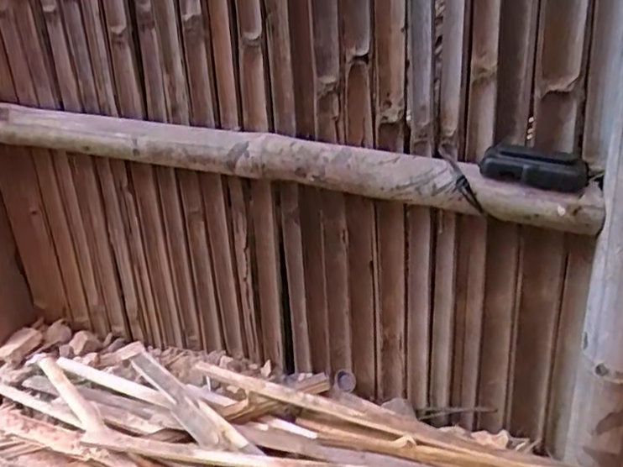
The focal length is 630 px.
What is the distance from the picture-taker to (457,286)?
2.694 ft

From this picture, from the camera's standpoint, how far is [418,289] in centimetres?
84.9

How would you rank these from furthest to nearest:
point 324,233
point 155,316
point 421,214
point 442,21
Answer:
point 155,316
point 324,233
point 421,214
point 442,21

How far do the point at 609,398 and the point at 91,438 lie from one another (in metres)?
0.63

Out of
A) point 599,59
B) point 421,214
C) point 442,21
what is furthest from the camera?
point 421,214

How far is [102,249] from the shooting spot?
1071 mm

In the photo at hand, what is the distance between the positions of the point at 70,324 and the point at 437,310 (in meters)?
0.66

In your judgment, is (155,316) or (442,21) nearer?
(442,21)

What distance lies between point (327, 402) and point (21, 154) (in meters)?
0.61

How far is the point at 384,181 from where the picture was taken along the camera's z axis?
0.74 meters

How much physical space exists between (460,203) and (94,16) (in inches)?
20.70

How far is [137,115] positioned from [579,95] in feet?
1.98

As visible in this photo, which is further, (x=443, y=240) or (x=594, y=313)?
(x=443, y=240)

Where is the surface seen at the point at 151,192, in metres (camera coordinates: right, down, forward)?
(-0.247, -0.063, 0.972)

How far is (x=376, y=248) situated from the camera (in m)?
0.85

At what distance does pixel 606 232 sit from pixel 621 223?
0.02m

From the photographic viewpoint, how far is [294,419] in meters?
0.88

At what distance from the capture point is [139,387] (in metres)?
0.94

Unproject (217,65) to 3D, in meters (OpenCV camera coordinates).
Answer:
(-0.123, -0.217, 0.815)

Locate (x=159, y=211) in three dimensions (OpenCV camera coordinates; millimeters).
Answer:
(-238, -35, 979)

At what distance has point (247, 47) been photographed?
2.624 ft

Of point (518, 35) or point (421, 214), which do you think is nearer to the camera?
point (518, 35)

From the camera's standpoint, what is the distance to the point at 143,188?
97.1 cm
